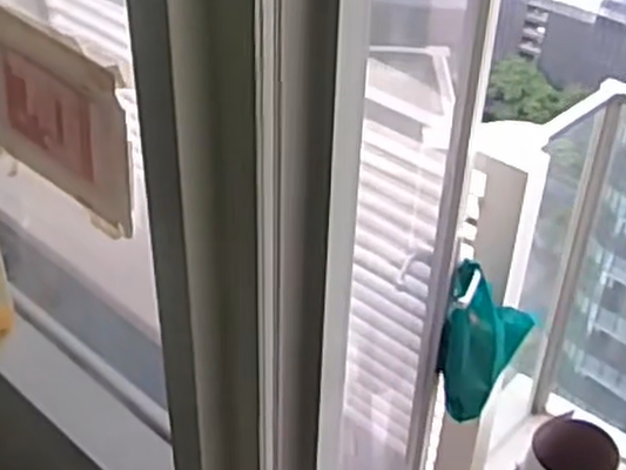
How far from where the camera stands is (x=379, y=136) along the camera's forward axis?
1847 millimetres

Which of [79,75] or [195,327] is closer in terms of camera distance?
[195,327]

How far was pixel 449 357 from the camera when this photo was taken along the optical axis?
5.625ft

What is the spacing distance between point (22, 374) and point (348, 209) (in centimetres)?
70.3

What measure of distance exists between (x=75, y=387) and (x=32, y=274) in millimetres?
184

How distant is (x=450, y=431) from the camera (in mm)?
2221

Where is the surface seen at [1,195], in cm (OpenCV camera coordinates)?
(-60.9, -7.7, 172.6)

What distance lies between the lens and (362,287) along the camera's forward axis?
2105mm

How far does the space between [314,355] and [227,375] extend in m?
0.11

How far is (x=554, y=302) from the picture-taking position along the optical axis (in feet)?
7.68

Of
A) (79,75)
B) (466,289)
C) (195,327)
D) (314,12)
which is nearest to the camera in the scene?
(314,12)

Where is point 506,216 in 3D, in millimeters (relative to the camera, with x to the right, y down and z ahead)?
(379, -36, 1710)

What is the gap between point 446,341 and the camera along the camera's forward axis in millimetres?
1717

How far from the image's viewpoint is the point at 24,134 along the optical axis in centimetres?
106.5

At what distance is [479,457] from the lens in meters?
2.16

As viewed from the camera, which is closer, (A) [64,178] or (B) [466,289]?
(A) [64,178]

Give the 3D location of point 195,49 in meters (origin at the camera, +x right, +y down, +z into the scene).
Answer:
(-0.086, -0.136, 0.646)

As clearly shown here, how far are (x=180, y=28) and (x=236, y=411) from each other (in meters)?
0.42

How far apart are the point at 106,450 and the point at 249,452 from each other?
0.48 meters

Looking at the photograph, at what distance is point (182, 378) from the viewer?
85.8 cm

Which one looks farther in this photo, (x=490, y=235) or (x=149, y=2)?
(x=490, y=235)

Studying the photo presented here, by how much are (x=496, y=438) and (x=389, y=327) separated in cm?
58.5

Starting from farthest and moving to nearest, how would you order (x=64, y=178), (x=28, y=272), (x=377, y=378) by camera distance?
(x=377, y=378)
(x=28, y=272)
(x=64, y=178)
